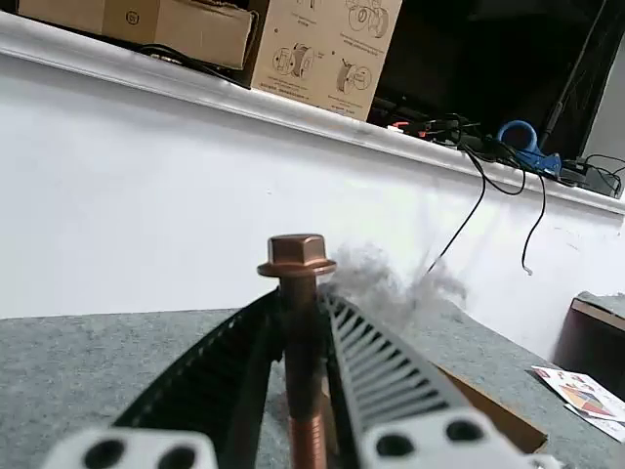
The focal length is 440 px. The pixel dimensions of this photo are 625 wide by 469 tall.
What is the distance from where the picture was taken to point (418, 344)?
0.592m

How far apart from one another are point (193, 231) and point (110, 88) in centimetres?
16.0

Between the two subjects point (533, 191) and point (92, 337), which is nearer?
point (92, 337)

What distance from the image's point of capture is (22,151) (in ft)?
1.206

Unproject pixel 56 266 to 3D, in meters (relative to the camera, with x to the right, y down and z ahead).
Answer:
(-0.238, 0.030, 0.409)

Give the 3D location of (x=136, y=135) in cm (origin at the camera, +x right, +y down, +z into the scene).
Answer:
(-16.7, -9.2, 41.6)

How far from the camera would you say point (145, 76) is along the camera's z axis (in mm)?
389

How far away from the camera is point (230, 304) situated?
0.535 meters

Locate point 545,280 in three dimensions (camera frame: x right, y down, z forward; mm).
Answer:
(496, 101, 943)

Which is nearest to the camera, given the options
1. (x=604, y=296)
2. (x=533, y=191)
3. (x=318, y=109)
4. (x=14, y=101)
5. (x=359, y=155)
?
(x=14, y=101)

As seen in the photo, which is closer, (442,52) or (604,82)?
(442,52)

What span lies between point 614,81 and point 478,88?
0.391m

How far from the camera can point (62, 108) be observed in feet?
1.230

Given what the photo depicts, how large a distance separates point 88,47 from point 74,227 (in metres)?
0.159

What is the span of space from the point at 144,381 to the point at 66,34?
0.935 feet

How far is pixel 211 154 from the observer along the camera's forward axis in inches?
18.30

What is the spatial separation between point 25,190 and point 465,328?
0.617m

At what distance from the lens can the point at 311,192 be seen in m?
0.555

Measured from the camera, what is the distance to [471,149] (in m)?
0.660

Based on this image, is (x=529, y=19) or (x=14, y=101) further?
(x=529, y=19)

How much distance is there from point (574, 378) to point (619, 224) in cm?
62.4

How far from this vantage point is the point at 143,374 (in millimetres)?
380

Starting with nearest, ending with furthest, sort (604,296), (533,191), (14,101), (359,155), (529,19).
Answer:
1. (14,101)
2. (359,155)
3. (533,191)
4. (529,19)
5. (604,296)
